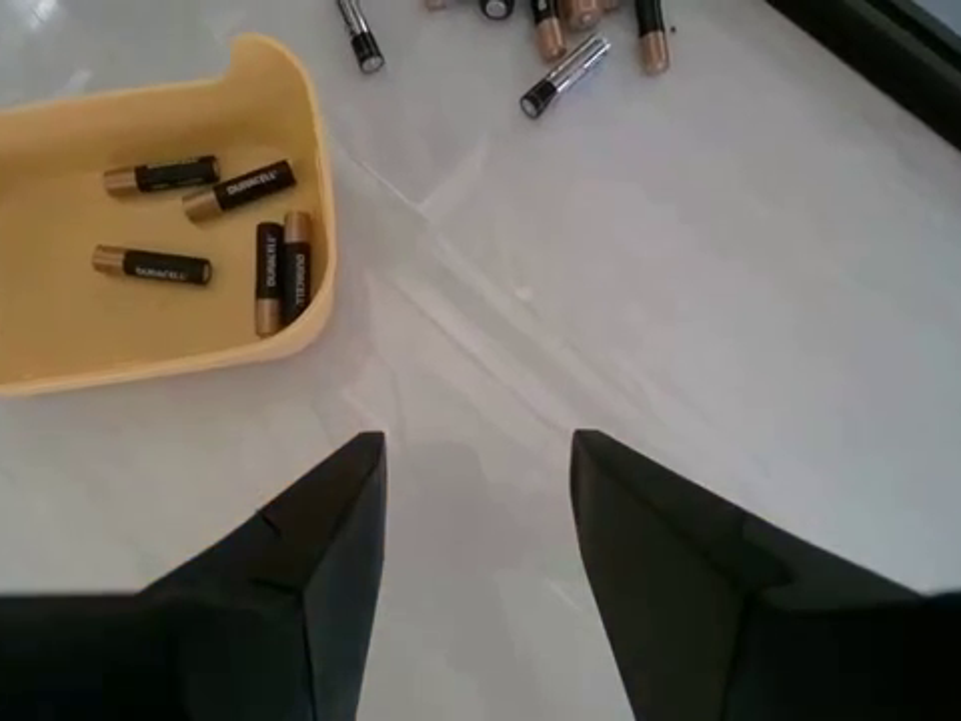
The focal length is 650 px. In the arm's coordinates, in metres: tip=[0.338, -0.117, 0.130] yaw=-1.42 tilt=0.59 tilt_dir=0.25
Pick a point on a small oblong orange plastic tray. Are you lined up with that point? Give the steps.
Small oblong orange plastic tray: pixel (43, 221)
Going straight down, the gripper lands at: (476, 492)
Gap right in the image ≈ -0.168 m
Gap up in the image ≈ 0.102 m
Image right, in the arm's axes = (cos(yaw), sin(yaw)) = (cos(-1.42), sin(-1.42)) = (0.150, -0.989)
Image up, in the arm's axes = (-sin(yaw), cos(yaw)) = (0.989, 0.150)
Move = gap right × image right + gap up × image up = -0.168 × (0.150, -0.989) + 0.102 × (0.989, 0.150) = (0.076, 0.181) m
New position = tip + move = (0.338, -0.117) + (0.076, 0.181) = (0.414, 0.064) m
Length of the move = √(0.076² + 0.181²) = 0.196 m
Lined up (within 0.02 m)? 0.196 ≥ 0.02, so no
